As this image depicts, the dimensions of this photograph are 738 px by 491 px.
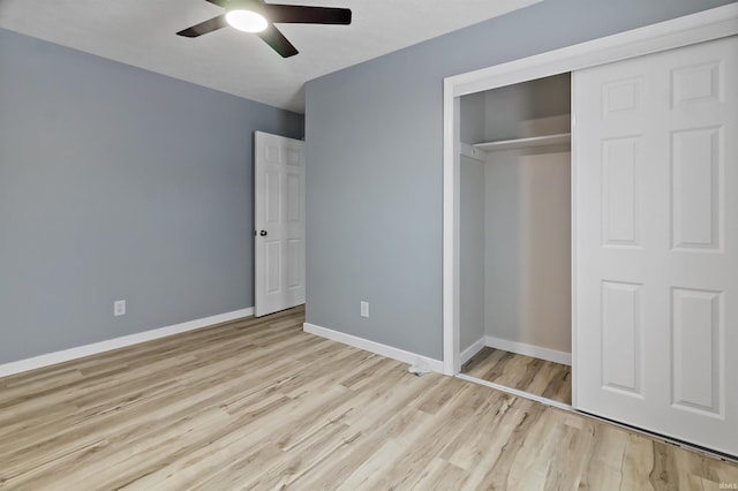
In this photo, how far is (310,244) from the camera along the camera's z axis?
3703mm

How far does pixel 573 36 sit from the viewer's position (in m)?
2.14

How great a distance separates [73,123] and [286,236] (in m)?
2.28

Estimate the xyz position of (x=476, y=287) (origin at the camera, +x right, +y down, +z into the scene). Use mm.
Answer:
(938, 366, 3199)

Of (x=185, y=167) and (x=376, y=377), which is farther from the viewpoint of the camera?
(x=185, y=167)

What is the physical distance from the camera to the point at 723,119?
5.73 feet

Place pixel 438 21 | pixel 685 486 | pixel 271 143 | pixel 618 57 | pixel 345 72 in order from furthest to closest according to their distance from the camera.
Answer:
1. pixel 271 143
2. pixel 345 72
3. pixel 438 21
4. pixel 618 57
5. pixel 685 486

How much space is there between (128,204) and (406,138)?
2.55 m

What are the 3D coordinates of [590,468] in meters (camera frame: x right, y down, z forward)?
(1.03, 1.03, 1.71)

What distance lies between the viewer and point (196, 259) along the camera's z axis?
12.6ft

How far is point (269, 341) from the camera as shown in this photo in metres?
3.44

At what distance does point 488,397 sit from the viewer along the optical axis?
239 centimetres

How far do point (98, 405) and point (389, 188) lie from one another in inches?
97.8

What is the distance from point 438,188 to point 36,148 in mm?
3082

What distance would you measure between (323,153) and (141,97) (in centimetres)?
172

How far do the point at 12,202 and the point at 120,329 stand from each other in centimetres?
129

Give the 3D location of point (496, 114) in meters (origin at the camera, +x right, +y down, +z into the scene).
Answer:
(1.11, -1.14, 3.21)

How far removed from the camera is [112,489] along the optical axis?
1580 millimetres

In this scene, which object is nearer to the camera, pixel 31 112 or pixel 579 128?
pixel 579 128

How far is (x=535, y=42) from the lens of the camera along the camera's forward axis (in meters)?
2.29

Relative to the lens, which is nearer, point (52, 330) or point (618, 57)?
point (618, 57)

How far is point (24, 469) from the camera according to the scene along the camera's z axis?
170 centimetres

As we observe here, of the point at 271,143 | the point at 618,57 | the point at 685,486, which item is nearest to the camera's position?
the point at 685,486
